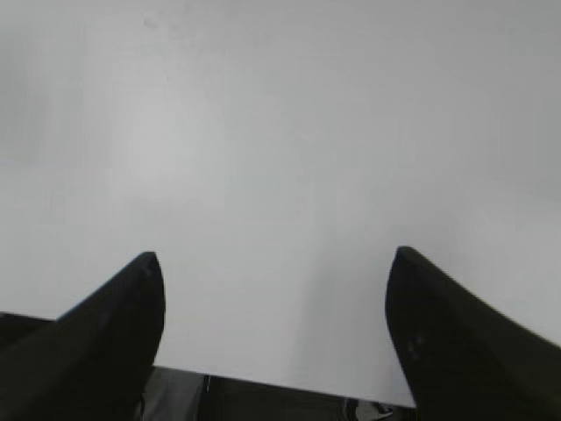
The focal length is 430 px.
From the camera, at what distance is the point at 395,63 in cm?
38.5

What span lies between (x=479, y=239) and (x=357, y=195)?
4.54 inches

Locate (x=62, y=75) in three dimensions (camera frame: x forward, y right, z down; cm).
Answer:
(37.5, -19.0, -10.3)

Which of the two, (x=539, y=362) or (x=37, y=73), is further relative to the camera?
(x=37, y=73)

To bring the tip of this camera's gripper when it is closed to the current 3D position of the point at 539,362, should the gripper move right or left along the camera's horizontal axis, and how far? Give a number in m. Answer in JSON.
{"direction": "right", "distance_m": 0.042}

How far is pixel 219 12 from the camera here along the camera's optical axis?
1.252 feet

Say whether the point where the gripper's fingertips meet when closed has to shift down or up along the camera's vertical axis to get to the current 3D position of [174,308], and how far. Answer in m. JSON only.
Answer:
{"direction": "down", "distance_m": 0.073}

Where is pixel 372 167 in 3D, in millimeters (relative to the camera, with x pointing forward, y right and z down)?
(382, 80, -24)

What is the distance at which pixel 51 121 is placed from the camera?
37.4cm

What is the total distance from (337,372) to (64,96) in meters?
0.336

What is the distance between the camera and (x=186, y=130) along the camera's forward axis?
377 millimetres

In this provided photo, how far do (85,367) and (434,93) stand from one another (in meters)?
0.374

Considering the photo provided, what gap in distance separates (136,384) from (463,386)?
71mm

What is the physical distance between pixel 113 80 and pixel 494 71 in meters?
0.337

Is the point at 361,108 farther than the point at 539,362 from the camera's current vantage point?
Yes

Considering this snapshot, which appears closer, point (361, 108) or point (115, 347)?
point (115, 347)

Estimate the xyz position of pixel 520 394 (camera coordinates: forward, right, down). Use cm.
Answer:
(6.2, 3.4, 2.9)

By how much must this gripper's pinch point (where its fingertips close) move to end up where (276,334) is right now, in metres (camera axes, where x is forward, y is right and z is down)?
(0.254, -0.004, 0.096)

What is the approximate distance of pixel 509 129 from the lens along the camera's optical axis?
387mm

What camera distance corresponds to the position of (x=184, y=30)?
38.0cm

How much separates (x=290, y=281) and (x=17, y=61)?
0.996ft

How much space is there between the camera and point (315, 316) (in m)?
0.377

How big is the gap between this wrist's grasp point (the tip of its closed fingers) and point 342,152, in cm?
27.3

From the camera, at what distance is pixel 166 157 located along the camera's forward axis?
376 mm

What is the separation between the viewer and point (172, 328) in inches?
14.66
